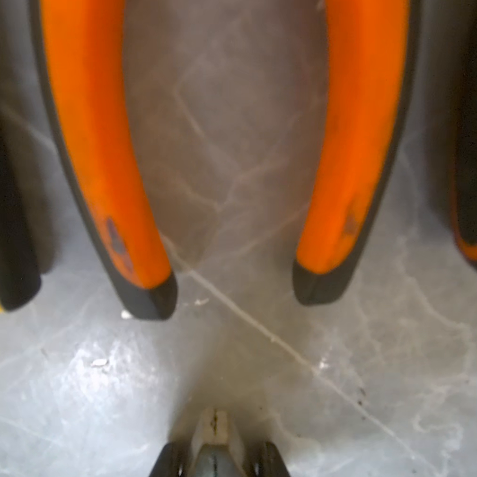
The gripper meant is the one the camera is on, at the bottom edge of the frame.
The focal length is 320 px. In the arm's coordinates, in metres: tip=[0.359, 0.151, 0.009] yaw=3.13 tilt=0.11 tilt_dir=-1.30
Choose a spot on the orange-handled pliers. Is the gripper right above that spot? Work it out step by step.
Orange-handled pliers: pixel (372, 24)
Going straight down, the gripper lands at: (214, 461)
Offset right in the picture ≈ 0.023 m
Offset up in the picture ≈ 0.096 m
Picture right, in the arm's axes = (cos(yaw), sin(yaw)) = (cos(3.13), sin(3.13)) = (-1.000, 0.012)
Picture up, in the arm's axes = (-sin(yaw), cos(yaw)) = (-0.012, -1.000)
Move = offset right × picture right + offset up × picture up = 0.023 × (-1.000, 0.012) + 0.096 × (-0.012, -1.000) = (-0.024, -0.096) m
New position = tip + move = (0.359, 0.151) + (-0.024, -0.096) = (0.335, 0.055) m
Length of the move = √((-0.024)² + (-0.096)²) = 0.099 m
Lined up (within 0.02 m)? 0.099 ≥ 0.02, so no
